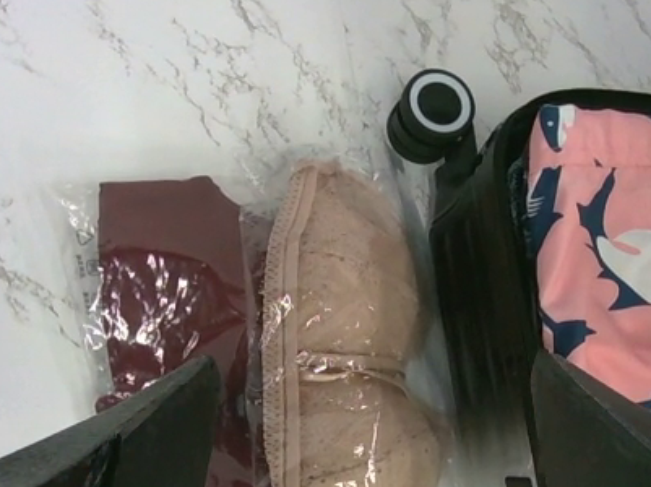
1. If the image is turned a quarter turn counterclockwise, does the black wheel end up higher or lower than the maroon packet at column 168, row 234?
Higher.
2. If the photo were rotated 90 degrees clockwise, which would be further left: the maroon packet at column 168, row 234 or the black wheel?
The maroon packet.
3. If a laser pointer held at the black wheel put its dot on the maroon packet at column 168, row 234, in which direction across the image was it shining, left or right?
Left.
